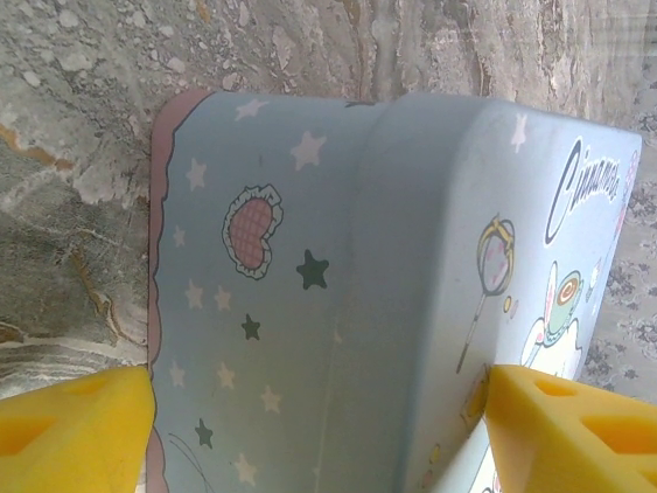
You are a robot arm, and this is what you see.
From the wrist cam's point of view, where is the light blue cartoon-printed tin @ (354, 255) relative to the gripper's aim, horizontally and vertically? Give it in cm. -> right by 0.5 centimeters, then up by 3.7 centimeters
